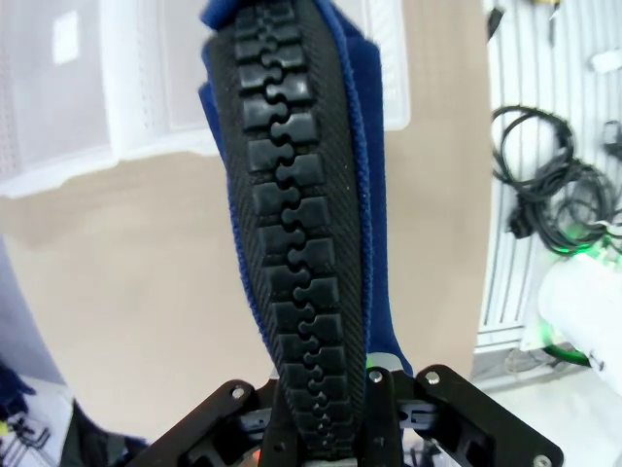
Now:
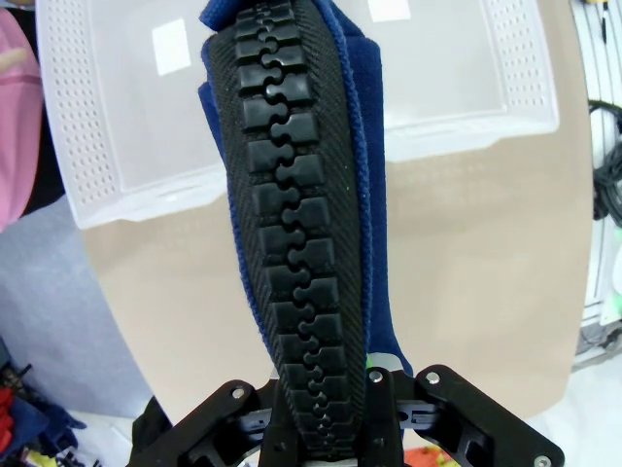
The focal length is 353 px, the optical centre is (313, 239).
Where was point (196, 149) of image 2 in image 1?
[76, 134]
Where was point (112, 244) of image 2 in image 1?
[16, 215]
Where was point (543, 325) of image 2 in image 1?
[424, 345]
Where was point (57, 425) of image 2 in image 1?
[9, 389]
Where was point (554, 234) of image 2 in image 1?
[435, 248]
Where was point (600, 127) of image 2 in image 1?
[533, 138]
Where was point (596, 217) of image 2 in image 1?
[515, 233]
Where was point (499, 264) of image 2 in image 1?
hidden
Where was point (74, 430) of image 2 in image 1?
[25, 395]
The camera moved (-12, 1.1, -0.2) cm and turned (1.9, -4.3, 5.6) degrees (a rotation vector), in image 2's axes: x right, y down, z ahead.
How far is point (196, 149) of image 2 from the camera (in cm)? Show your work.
Match in image 1: (76, 134)
Lens distortion: too large to triangulate
Depth by eye ≈ 32.1 cm
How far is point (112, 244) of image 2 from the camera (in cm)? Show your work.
Match in image 1: (16, 215)
Lens distortion: too large to triangulate
Depth by eye ≈ 36.6 cm
